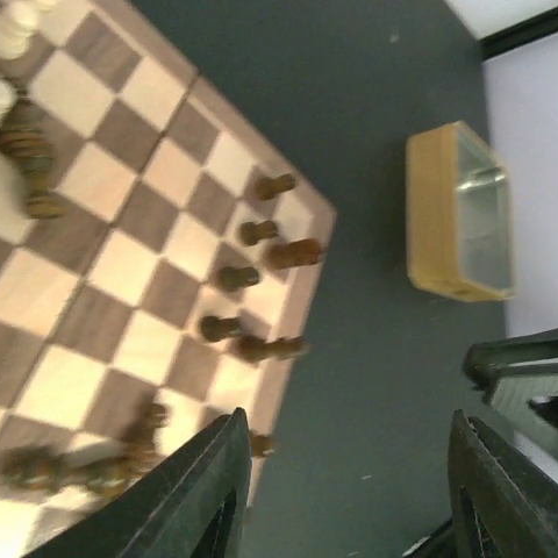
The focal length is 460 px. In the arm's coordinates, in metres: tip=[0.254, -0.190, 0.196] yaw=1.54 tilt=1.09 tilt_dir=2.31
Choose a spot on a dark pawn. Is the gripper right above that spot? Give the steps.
Dark pawn: at (215, 328)
Going straight down, the gripper lands at: (43, 409)
Offset right in the image ≈ 0.074 m
Offset up in the image ≈ 0.041 m
Image right, in the arm's axes = (cos(yaw), sin(yaw)) = (cos(1.54), sin(1.54)) = (0.031, 1.000)
Image up, in the arm's axes = (-sin(yaw), cos(yaw)) = (-1.000, 0.031)
Move = offset right × image right + offset up × image up = 0.074 × (0.031, 1.000) + 0.041 × (-1.000, 0.031) = (-0.039, 0.075) m
Goal = tip + move = (0.254, -0.190) + (-0.039, 0.075) = (0.215, -0.115) m
Distance to move = √((-0.039)² + 0.075²) = 0.085 m
Lined up (within 0.02 m)? 0.085 ≥ 0.02, so no
